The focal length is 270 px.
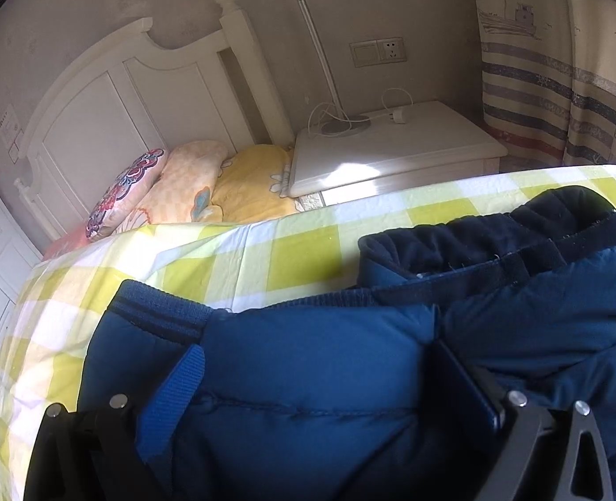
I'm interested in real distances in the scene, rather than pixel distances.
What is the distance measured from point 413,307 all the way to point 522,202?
16.6 centimetres

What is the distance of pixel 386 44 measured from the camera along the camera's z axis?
0.636 metres

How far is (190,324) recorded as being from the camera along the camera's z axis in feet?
0.396

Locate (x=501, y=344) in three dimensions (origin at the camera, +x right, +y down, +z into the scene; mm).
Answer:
(80, 38, 88)

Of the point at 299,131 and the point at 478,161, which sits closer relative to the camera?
the point at 478,161

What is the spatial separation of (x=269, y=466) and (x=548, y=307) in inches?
5.23

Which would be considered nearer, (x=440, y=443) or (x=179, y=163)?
(x=440, y=443)

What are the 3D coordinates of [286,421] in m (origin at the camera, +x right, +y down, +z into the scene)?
(-0.008, 0.062, 0.085)

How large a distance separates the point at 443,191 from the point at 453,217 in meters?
0.036

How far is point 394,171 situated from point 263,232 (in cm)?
39.8

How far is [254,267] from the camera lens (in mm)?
217

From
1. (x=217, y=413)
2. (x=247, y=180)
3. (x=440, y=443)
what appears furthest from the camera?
(x=247, y=180)

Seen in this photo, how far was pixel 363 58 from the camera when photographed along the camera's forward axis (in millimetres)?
674

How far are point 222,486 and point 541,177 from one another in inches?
13.11

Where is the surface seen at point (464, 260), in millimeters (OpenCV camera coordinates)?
(90, 4, 138)

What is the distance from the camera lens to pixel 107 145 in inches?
30.34

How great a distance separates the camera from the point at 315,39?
0.585 m

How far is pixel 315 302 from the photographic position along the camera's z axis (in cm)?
12.3

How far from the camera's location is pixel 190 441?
3.27 inches

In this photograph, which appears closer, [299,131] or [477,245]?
[477,245]

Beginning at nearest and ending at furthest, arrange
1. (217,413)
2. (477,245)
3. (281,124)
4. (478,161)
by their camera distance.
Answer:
(217,413) → (477,245) → (478,161) → (281,124)

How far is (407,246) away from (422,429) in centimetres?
10.2

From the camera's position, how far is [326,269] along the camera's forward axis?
19.3cm
